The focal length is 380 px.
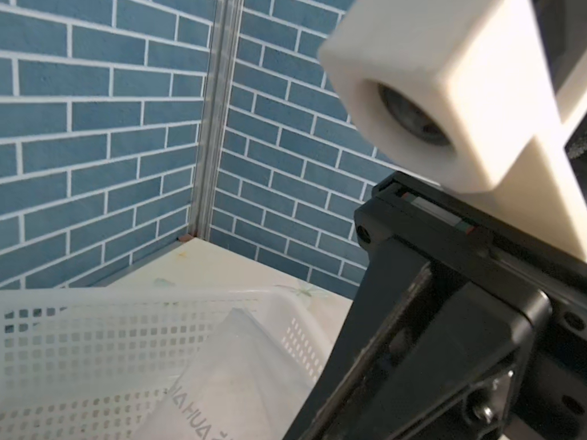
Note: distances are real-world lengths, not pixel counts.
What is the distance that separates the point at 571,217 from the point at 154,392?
47.5 centimetres

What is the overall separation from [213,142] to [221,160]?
4.0cm

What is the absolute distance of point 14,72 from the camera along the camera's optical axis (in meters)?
0.45

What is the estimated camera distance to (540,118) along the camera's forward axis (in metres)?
0.06

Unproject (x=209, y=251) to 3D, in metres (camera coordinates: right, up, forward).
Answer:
(-0.152, -0.060, 0.775)

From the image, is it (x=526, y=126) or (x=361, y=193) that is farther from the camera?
(x=361, y=193)

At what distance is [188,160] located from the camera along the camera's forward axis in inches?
30.56

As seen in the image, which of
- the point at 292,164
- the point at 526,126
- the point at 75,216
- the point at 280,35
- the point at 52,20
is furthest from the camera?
the point at 292,164

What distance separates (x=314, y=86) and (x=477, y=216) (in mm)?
629

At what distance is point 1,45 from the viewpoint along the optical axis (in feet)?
1.42

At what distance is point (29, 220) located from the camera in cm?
51.9

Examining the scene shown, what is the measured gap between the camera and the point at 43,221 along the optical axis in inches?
21.16

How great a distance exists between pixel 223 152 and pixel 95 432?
0.52 metres

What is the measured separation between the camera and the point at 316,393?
0.11 metres

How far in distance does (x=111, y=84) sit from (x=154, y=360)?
0.34 metres

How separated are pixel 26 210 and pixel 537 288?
1.844 feet

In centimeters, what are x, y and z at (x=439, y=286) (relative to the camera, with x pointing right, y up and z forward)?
(4.6, -2.0, 11.2)

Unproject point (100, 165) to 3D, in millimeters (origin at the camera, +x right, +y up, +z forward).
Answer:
(-257, 69, 589)

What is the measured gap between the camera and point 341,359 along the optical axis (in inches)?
4.40

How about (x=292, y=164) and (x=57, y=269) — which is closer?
(x=57, y=269)

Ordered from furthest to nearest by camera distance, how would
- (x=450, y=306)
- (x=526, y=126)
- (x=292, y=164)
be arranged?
(x=292, y=164) → (x=450, y=306) → (x=526, y=126)

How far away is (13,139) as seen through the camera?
473 mm

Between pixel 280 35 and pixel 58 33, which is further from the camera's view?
pixel 280 35
